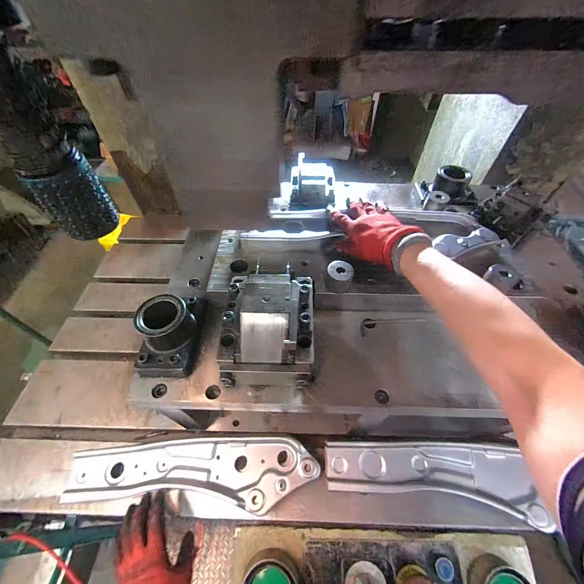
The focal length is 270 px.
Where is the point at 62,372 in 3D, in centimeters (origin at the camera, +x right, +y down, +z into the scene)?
(-52.5, 18.5, 62.1)

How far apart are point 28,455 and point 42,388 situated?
5.12 inches

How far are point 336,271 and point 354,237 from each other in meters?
0.068

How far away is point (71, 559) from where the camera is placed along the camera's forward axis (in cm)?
76.5

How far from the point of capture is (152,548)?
1.267 ft

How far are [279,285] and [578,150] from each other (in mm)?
1096

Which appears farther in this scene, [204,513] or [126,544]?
[204,513]

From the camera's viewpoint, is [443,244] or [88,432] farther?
[88,432]

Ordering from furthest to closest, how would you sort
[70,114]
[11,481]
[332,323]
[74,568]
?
[74,568]
[11,481]
[332,323]
[70,114]

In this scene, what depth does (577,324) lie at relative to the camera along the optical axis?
1.448ft

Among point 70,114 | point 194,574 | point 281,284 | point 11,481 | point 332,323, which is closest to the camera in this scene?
point 70,114

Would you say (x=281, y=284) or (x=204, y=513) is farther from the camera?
(x=204, y=513)

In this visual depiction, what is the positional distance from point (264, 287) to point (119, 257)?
64.6cm

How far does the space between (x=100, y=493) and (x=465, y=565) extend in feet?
2.098

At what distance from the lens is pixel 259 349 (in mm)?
354

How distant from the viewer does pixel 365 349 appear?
42.0 cm

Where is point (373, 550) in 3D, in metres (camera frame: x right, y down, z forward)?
(0.139, 0.441, 0.463)

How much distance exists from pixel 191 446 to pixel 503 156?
1099mm

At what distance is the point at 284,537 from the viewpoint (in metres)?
0.472

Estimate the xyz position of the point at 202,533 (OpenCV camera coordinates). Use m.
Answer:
(-0.203, 0.548, 0.617)

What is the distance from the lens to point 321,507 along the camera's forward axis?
1.606 ft

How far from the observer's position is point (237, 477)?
47.9cm

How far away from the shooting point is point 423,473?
1.559ft
